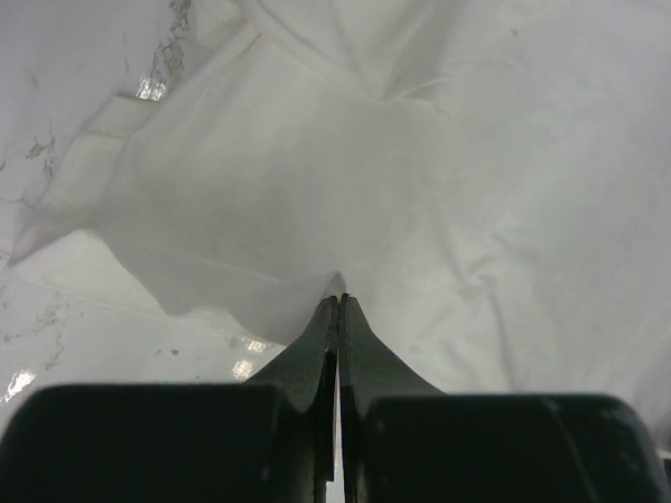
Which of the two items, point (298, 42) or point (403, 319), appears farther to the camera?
point (403, 319)

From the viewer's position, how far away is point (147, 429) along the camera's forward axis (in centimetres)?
3.2

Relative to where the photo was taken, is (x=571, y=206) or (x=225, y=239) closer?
(x=225, y=239)

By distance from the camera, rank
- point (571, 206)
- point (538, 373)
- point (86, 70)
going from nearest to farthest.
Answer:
point (86, 70) → point (571, 206) → point (538, 373)

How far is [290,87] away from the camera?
27.4cm

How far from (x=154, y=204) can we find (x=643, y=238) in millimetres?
393

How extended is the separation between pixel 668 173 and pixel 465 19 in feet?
0.727

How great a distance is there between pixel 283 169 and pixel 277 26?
0.085 meters

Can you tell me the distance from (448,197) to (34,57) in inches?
10.59

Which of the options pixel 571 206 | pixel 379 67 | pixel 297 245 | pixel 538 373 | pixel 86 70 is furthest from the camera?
pixel 538 373

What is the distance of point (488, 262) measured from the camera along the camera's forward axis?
1.137 ft

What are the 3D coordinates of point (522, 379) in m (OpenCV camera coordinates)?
(0.172, 0.117, 0.397)

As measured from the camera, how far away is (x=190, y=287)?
30.0cm

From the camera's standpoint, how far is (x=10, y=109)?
24.8 cm

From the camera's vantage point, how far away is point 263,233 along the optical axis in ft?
0.990

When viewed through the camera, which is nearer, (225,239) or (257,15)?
(257,15)

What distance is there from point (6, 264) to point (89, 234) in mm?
53

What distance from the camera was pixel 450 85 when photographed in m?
0.293

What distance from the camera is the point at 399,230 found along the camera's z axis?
1.055 ft

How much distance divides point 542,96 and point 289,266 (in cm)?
21.7

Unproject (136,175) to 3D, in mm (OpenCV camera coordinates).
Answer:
(-123, -47, 272)

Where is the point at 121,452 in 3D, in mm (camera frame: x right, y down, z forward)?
(-15, 14, 31)

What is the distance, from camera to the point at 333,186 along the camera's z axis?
0.300m
